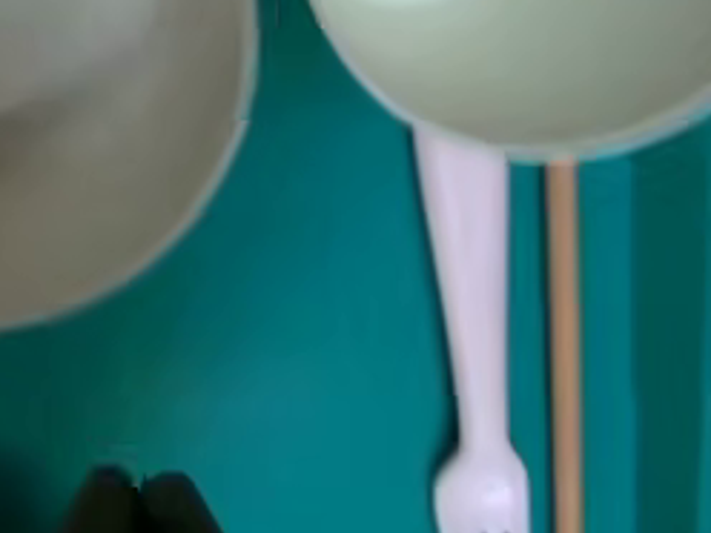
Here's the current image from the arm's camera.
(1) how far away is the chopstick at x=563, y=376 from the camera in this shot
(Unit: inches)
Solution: 10.2
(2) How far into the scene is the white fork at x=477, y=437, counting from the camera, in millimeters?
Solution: 258
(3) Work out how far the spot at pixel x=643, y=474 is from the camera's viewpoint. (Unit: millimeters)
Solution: 281
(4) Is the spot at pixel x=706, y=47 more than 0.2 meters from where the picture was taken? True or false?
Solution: False
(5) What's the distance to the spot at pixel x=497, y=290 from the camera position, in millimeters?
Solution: 242
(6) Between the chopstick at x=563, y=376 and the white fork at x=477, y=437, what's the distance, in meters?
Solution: 0.027
